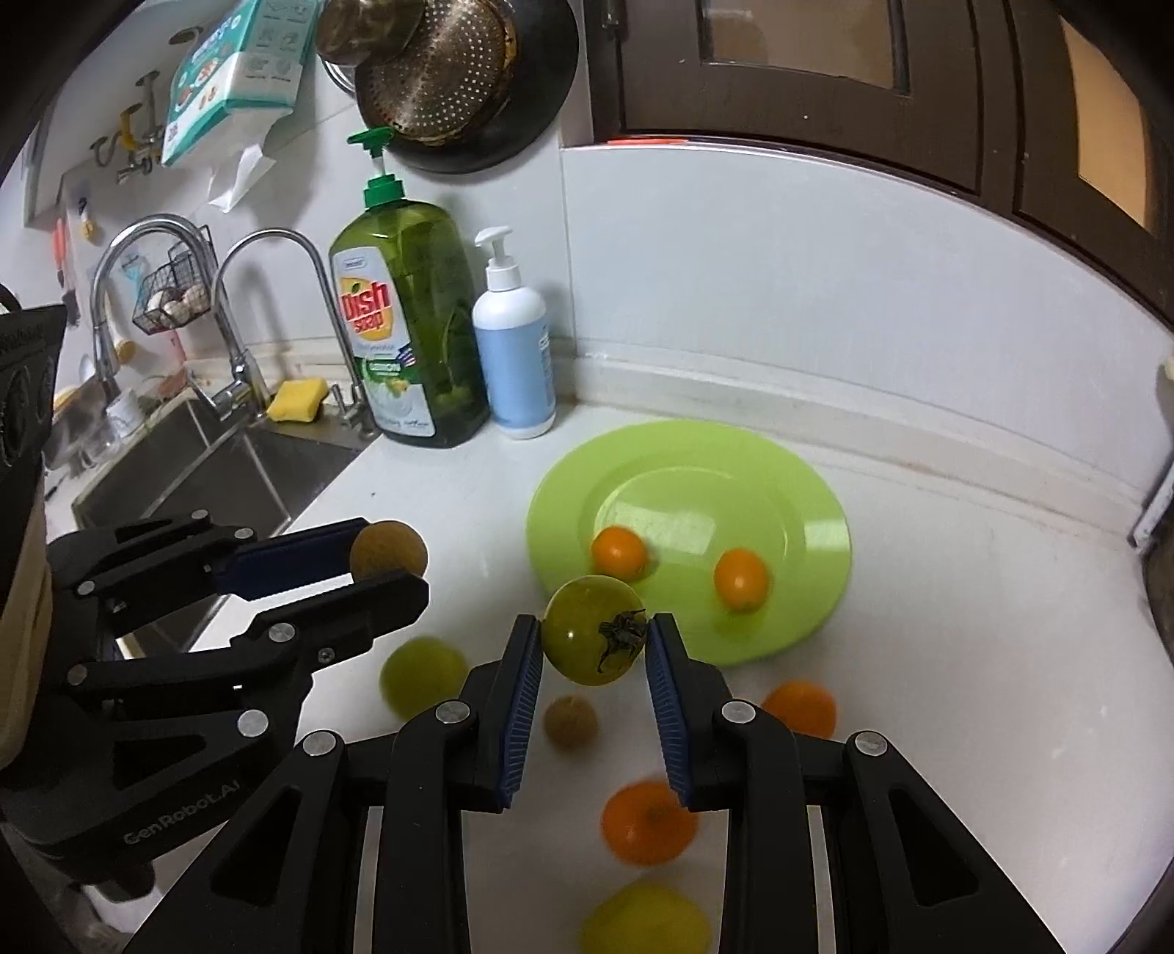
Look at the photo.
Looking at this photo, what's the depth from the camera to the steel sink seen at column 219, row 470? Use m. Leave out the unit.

0.456

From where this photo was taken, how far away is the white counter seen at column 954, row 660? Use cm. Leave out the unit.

21.3

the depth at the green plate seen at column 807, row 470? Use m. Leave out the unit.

0.322

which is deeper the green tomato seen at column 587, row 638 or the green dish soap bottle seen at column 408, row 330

green dish soap bottle

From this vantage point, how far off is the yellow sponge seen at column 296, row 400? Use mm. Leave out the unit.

498

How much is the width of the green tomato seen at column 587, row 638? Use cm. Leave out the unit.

2.8

